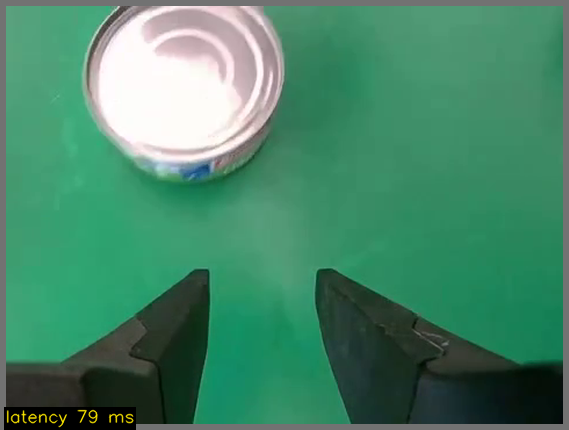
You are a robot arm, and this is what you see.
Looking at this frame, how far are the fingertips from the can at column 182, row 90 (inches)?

3.4 inches

